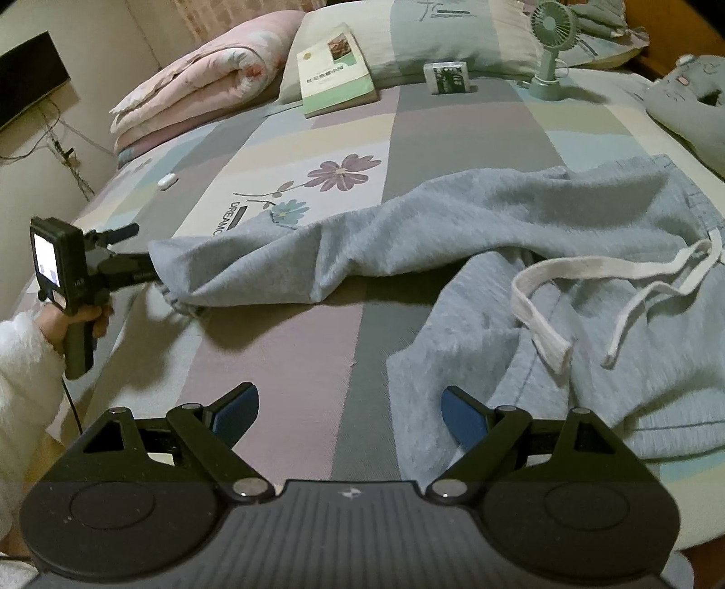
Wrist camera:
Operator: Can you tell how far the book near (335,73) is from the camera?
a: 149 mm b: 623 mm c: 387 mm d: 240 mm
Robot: b: 623 mm
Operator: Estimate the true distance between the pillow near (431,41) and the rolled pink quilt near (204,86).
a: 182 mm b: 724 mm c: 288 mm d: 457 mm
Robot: b: 724 mm
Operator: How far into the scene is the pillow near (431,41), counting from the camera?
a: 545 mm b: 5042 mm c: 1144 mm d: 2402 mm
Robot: a: 545 mm
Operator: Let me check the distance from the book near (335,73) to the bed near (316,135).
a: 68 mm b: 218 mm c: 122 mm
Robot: b: 218 mm
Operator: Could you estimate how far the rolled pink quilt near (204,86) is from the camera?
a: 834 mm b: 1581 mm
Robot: a: 834 mm
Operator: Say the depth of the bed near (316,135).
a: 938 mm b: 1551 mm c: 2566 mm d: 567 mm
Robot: d: 567 mm
